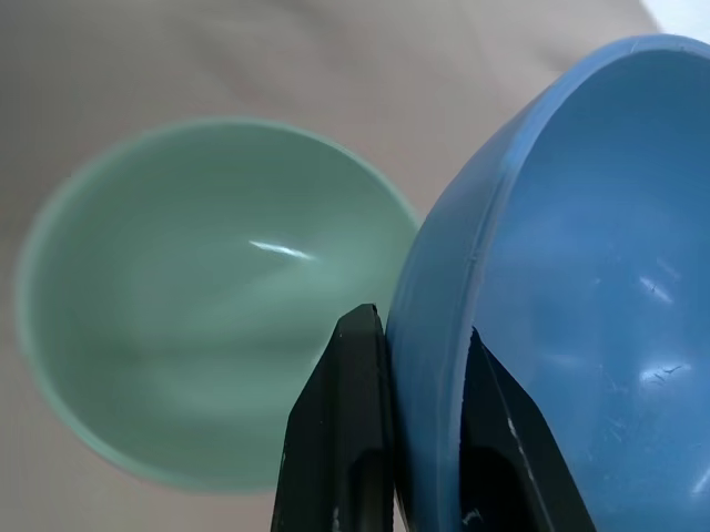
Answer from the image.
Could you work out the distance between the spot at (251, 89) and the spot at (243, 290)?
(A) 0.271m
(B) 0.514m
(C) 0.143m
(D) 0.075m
(C) 0.143m
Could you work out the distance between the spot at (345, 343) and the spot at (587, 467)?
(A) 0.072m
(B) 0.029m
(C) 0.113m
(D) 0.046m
(C) 0.113m
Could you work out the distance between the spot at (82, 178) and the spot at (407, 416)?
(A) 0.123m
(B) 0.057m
(A) 0.123m
